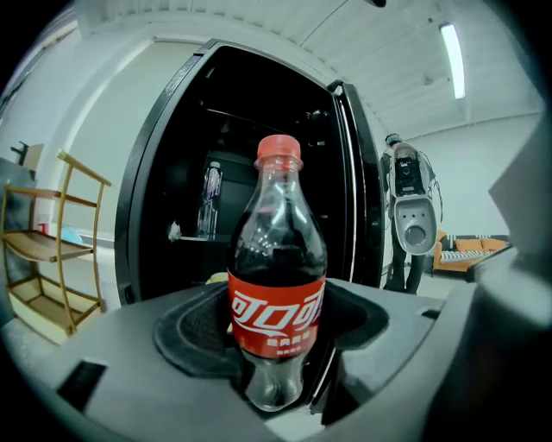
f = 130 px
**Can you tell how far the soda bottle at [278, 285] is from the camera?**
5.8 centimetres

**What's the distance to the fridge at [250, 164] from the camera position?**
47.5 centimetres

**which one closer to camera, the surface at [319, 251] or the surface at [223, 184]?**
the surface at [319, 251]

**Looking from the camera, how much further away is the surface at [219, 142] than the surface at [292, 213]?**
34.4 centimetres

